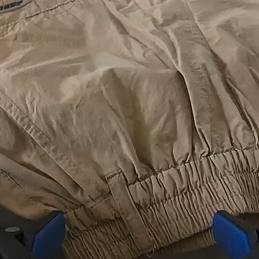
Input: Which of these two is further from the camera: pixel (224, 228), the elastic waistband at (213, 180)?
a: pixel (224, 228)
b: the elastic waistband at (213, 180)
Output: b
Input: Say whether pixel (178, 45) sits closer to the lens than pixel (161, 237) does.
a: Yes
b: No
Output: b
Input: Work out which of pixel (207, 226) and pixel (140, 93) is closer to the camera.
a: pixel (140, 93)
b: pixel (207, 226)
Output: b
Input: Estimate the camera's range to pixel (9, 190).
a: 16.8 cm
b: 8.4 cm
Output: a
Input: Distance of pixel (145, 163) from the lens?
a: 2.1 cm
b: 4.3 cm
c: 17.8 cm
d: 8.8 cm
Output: c
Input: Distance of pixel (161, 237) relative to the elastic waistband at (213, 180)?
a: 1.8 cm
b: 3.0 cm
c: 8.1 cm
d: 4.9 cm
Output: d
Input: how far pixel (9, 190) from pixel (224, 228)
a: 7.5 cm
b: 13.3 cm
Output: b
